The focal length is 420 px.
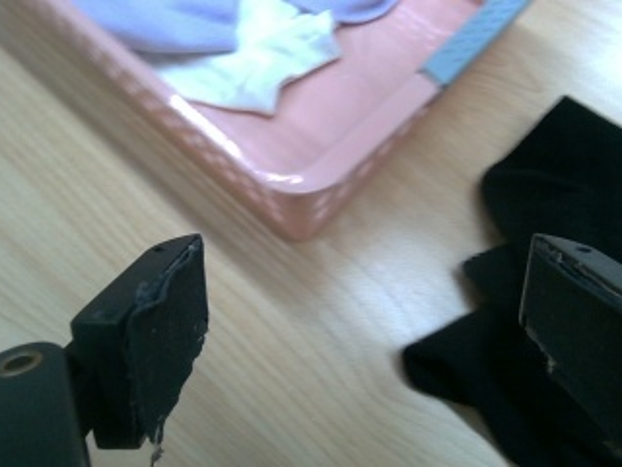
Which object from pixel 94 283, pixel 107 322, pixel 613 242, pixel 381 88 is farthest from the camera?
pixel 381 88

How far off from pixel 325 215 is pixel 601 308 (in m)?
0.14

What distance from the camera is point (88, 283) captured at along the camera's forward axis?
0.21 m

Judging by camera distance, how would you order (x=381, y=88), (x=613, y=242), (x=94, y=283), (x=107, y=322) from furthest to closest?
(x=381, y=88) → (x=94, y=283) → (x=613, y=242) → (x=107, y=322)

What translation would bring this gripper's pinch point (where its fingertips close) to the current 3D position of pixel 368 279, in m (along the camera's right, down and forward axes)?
(0.015, 0.016, 0.092)

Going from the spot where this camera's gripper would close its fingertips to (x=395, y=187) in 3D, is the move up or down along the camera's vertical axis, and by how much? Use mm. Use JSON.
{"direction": "up", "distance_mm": 30}

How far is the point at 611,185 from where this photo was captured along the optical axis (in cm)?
18.9

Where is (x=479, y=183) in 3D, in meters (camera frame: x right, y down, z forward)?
(0.088, -0.026, 0.218)

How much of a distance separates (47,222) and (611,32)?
338mm

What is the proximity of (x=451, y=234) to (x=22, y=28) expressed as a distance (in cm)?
28.2

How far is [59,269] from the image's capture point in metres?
0.21

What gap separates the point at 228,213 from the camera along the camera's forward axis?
0.22m

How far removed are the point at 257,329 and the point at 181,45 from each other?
0.16m

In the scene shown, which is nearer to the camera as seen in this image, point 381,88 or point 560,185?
point 560,185

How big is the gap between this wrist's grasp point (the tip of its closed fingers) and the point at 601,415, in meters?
0.06

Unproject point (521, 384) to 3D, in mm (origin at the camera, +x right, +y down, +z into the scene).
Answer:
(91, 65, 178)

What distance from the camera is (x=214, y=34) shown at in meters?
0.24

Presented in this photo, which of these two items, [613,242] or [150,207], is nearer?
[613,242]

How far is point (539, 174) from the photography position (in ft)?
0.65

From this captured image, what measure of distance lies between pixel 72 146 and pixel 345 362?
0.608 ft

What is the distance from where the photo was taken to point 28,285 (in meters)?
0.21

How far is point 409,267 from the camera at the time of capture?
20.5 cm

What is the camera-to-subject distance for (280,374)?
0.19 meters

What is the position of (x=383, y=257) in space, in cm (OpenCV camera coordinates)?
(3.6, 1.2, 20.7)

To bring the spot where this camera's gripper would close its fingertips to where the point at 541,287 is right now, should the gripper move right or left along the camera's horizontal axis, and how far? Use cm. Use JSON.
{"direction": "right", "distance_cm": 3.5}

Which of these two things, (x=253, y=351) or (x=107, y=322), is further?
(x=253, y=351)
